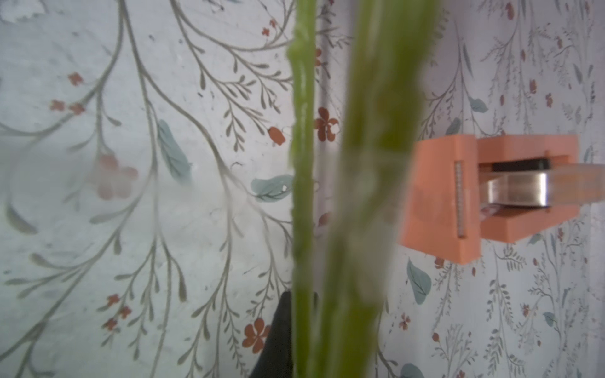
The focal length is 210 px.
pixel (291,323) camera range (inches): 3.0
spatial distance pixel (291,323) to pixel (313,33) (inches): 5.0
range to pixel (313,33) (inches): 4.5
